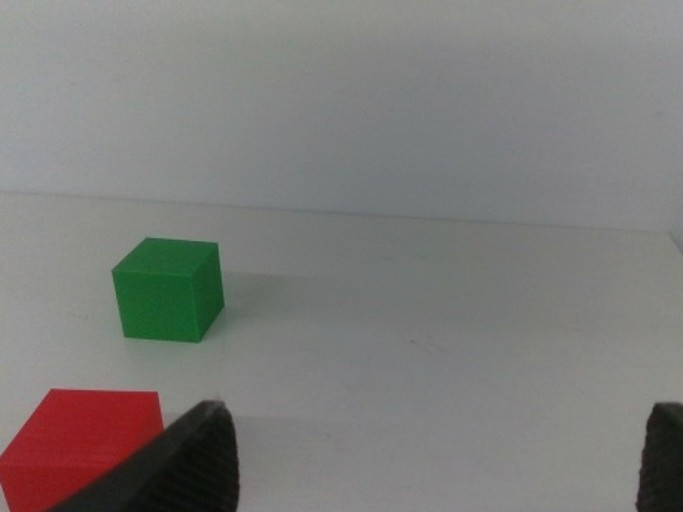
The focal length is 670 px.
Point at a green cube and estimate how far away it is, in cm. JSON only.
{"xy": [167, 290], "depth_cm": 42.5}
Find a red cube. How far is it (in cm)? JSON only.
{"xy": [73, 456], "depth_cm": 27.0}
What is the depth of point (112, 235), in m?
0.589
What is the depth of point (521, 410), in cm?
39.1
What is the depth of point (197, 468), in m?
0.096
